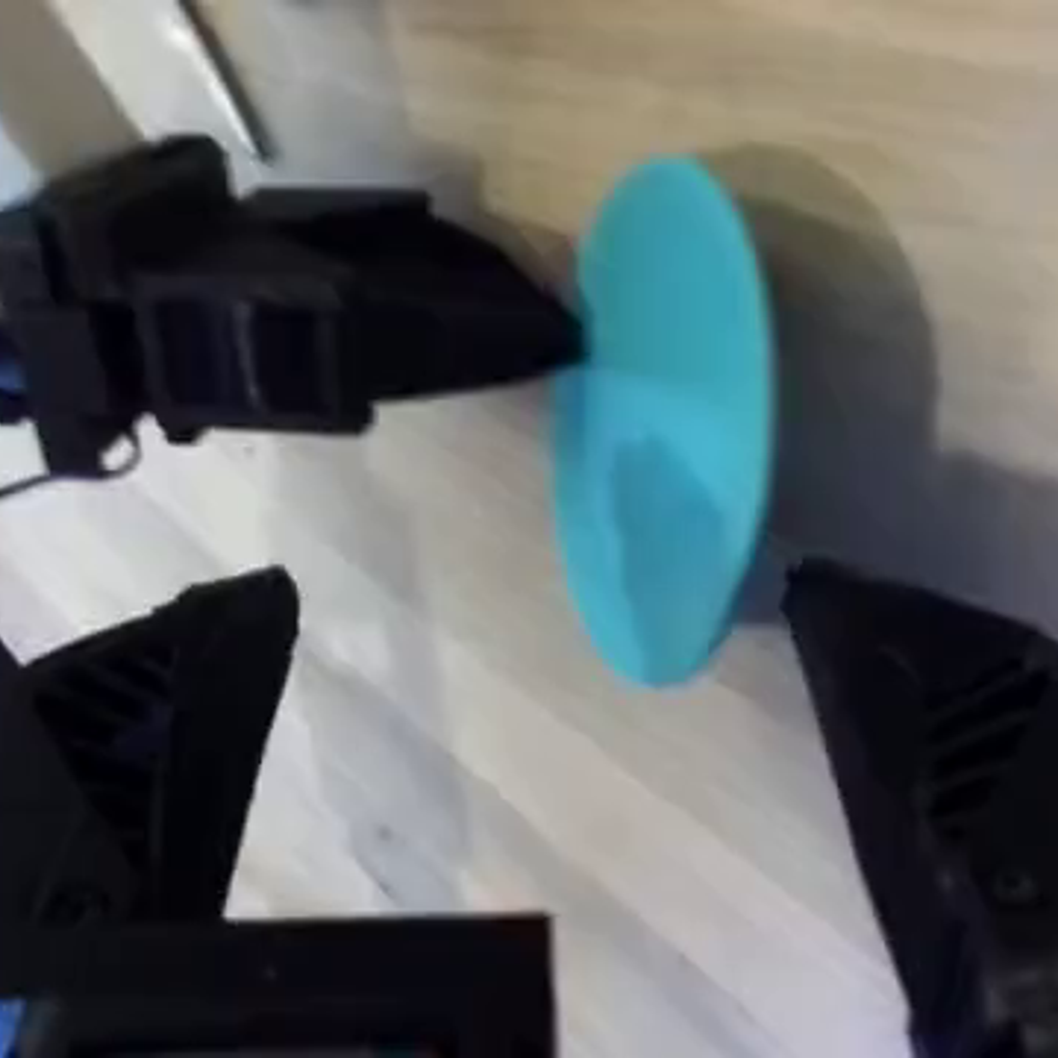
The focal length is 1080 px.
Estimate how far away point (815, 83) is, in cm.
22.1
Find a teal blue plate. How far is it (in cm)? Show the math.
Pixel: (668, 398)
Endpoints: (664, 160), (664, 683)
Size in pixels = 683 - 160 = 523 px
Physical size ~ 11.0 cm
Distance = focal length * physical size / size in pixels = 1080 * 11.0 / 523 = 22.7 cm
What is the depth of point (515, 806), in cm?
35.8
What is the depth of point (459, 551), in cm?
34.7
